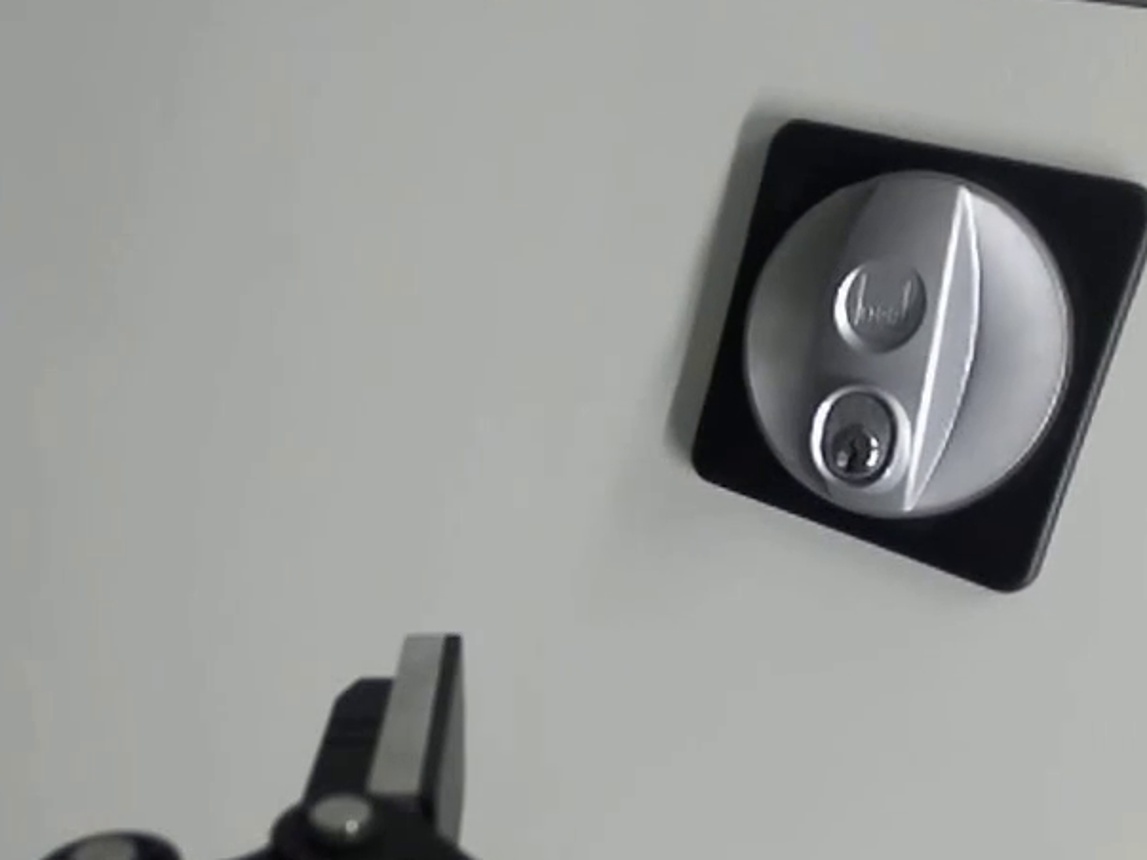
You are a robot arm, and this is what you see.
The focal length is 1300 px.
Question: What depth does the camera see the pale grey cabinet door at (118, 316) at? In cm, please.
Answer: Its depth is about 46.4 cm.

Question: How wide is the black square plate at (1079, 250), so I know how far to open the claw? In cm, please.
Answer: It's about 9.1 cm across.

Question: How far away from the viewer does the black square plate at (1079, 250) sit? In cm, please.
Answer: Approximately 27.7 cm.

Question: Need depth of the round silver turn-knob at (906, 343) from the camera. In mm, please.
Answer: Maybe 287 mm.

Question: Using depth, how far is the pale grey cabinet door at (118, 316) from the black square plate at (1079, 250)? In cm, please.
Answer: Close to 32.7 cm.

